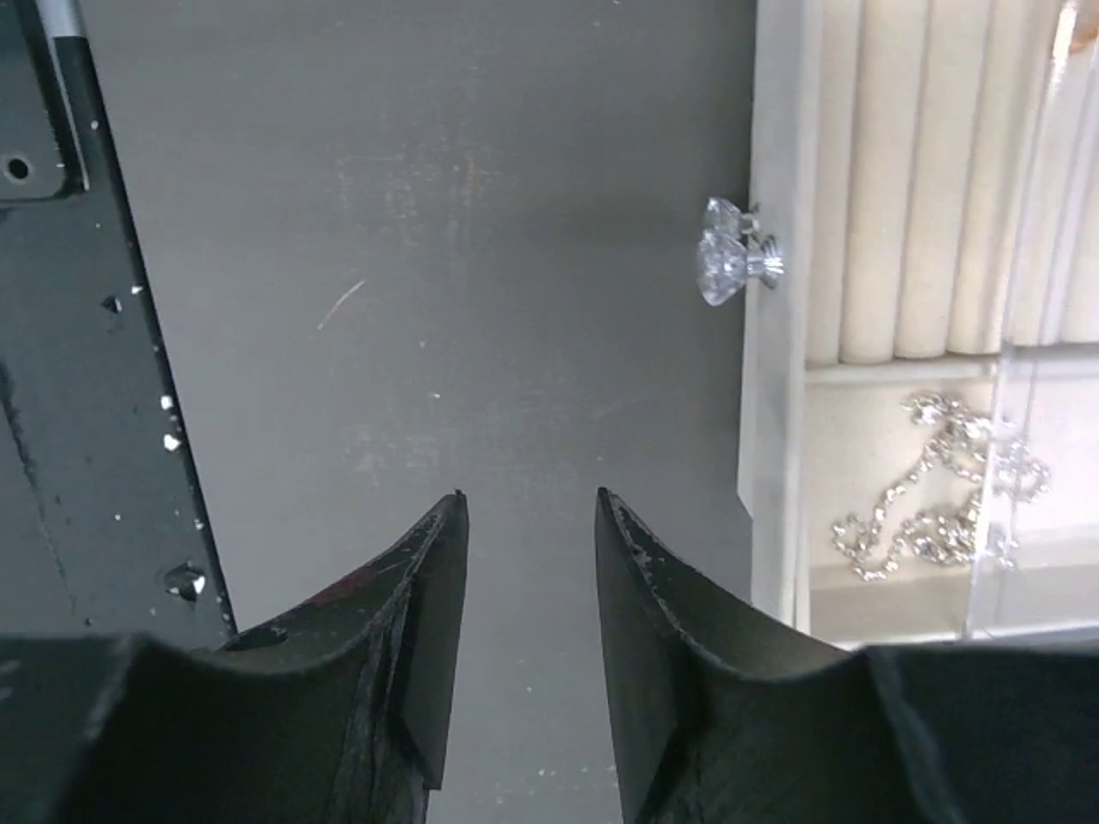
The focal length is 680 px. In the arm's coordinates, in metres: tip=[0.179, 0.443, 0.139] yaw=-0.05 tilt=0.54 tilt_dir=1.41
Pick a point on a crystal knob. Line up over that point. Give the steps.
Crystal knob: at (734, 253)
Where the gripper would land: (514, 365)
Error right in the picture: about 0.051 m
Error up in the picture: about 0.053 m
Picture right, in the arm's axes = (cos(yaw), sin(yaw)) = (cos(-0.05), sin(-0.05)) = (0.999, -0.050)
Picture up, in the arm's axes = (-sin(yaw), cos(yaw)) = (0.050, 0.999)
Move = error right * picture right + error up * picture up = 0.051 * (0.999, -0.050) + 0.053 * (0.050, 0.999) = (0.054, 0.050) m
Target = tip + move = (0.179, 0.443) + (0.054, 0.050) = (0.233, 0.493) m
Length of the move = sqrt(0.054^2 + 0.050^2) = 0.074 m
Lined up before the move (within 0.02 m)? 0.074 >= 0.02, so no
